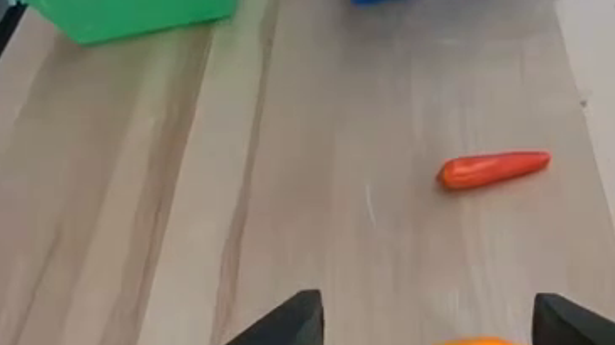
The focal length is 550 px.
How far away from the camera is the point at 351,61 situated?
35.8cm

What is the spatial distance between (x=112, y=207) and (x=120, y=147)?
1.91 inches

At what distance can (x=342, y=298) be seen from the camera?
257 mm

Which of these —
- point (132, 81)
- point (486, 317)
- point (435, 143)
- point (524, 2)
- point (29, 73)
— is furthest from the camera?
point (29, 73)

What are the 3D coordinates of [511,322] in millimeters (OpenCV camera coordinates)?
(89, 65, 225)

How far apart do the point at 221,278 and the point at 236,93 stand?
5.31 inches

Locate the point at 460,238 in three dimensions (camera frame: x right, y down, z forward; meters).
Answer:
(0.075, 0.032, 0.258)

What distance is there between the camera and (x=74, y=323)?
294mm

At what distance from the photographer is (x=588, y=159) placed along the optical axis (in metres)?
0.263

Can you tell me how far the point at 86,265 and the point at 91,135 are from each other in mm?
103

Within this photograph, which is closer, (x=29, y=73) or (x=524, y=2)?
(x=524, y=2)

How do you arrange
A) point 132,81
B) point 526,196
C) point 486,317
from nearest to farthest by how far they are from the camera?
1. point 486,317
2. point 526,196
3. point 132,81

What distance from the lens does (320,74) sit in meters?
0.358

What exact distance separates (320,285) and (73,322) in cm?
13.3

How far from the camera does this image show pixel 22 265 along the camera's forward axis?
0.330m

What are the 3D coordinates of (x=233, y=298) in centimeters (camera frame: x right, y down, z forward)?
(-3.6, 6.3, 27.5)

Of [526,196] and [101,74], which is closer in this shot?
[526,196]

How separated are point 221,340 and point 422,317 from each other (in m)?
0.097

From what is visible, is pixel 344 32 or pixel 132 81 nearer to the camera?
pixel 344 32

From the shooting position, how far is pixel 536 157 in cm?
26.5

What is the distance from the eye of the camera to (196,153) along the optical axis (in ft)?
1.133

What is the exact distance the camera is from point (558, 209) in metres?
0.251

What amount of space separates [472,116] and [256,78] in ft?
0.480
